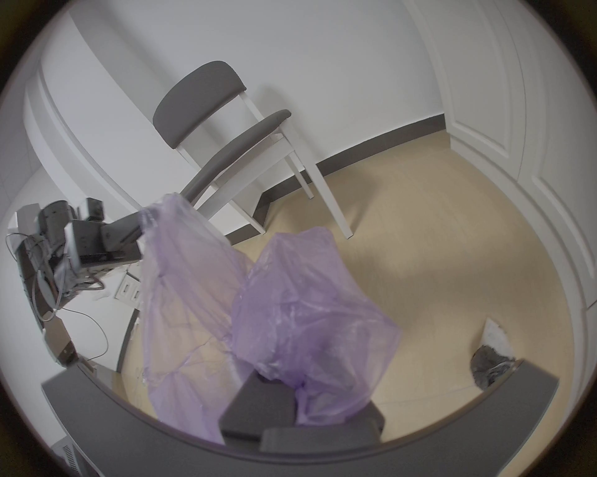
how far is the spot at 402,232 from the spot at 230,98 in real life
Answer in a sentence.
The Euclidean distance from the spot at 230,98 to the spot at 402,232 measures 78.7 centimetres.
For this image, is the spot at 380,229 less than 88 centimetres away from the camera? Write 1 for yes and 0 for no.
1
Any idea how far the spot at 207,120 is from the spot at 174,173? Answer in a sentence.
The vector from the spot at 207,120 to the spot at 174,173 has a length of 34.4 centimetres.
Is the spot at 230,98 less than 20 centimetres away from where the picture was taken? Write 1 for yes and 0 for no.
0
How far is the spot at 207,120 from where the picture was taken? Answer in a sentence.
The distance from the camera to the spot at 207,120 is 66.9 centimetres.
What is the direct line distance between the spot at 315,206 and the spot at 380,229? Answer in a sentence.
The 3D distance between the spot at 315,206 and the spot at 380,229 comes to 35.3 centimetres.
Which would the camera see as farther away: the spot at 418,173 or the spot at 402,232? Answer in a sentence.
Of the spot at 418,173 and the spot at 402,232, the one sitting further away is the spot at 418,173.
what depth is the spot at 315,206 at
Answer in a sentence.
The z-distance from the camera to the spot at 315,206 is 77.4 centimetres.
